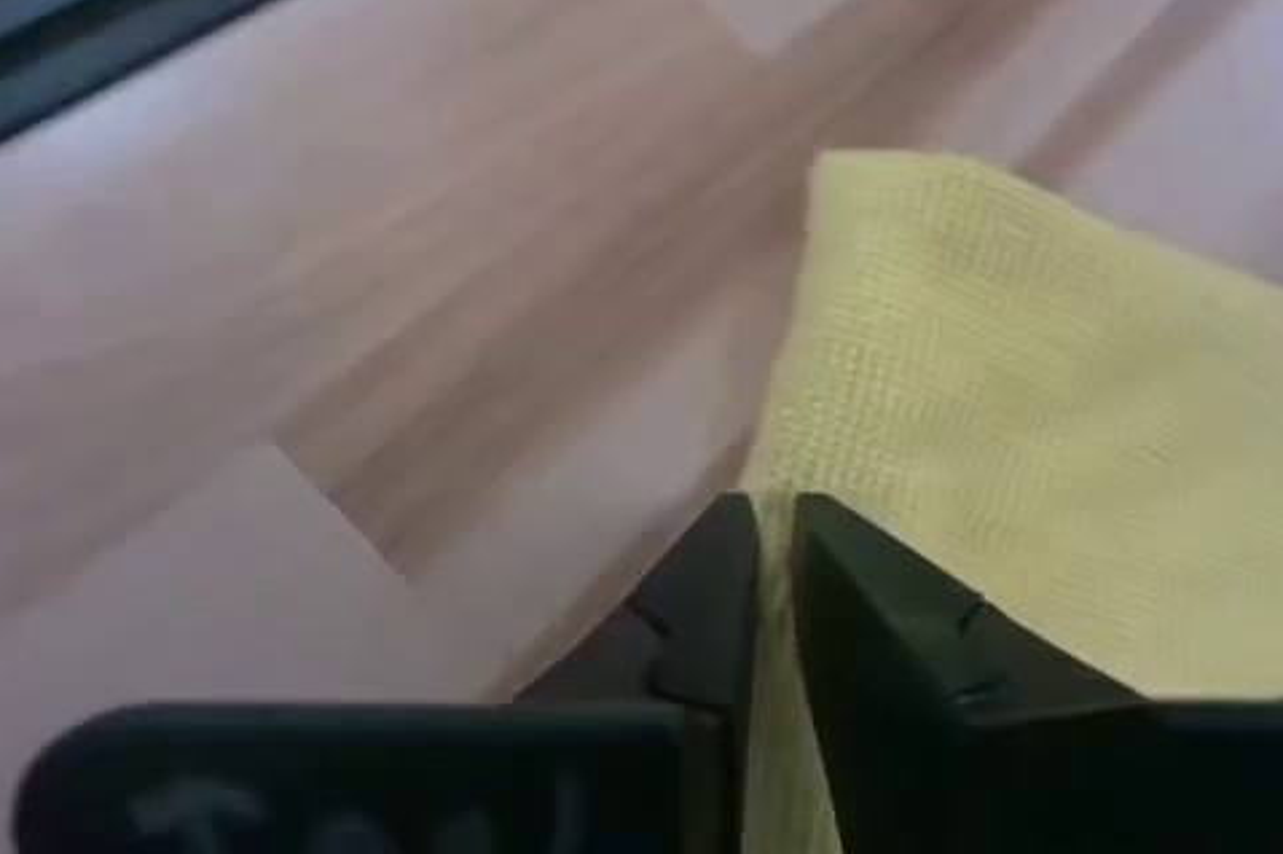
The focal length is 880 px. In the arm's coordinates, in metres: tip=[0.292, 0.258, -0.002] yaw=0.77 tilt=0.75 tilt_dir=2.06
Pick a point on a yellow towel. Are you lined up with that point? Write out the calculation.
Yellow towel: pixel (1211, 468)
Going straight down, the gripper lands at: (737, 541)
Gap right in the image ≈ 0.075 m
Gap up in the image ≈ 0.014 m
Image right, in the arm's axes = (cos(yaw), sin(yaw)) = (cos(0.77), sin(0.77)) = (0.718, 0.696)
Image up, in the arm's axes = (-sin(yaw), cos(yaw)) = (-0.696, 0.718)
Move = gap right × image right + gap up × image up = 0.075 × (0.718, 0.696) + 0.014 × (-0.696, 0.718) = (0.044, 0.062) m
Goal = tip + move = (0.292, 0.258) + (0.044, 0.062) = (0.336, 0.320) m
Distance to move = √(0.044² + 0.062²) = 0.076 m
Lined up (within 0.02 m)? 0.076 ≥ 0.02, so no
